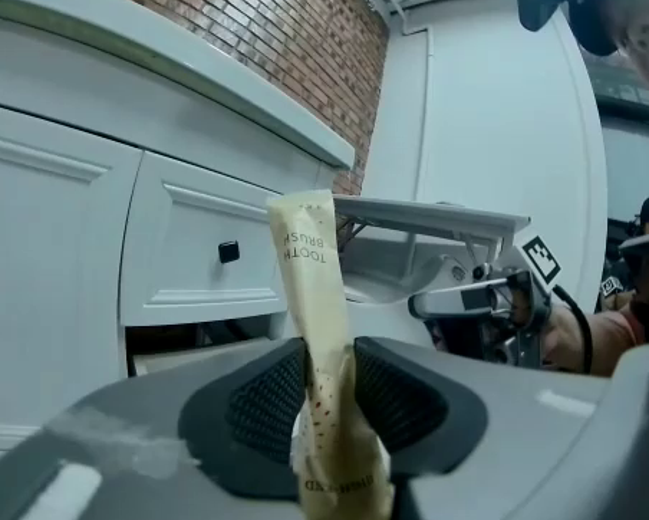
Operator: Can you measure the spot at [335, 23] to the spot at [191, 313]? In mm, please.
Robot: 1527 millimetres
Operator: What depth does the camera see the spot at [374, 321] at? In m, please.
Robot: 0.684 metres
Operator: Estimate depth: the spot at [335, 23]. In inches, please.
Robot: 31.5 inches
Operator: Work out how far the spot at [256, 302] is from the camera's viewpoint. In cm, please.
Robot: 38.1 centimetres
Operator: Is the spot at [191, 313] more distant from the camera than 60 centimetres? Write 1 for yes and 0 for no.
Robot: 0
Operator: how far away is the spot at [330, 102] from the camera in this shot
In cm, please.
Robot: 94.7 centimetres
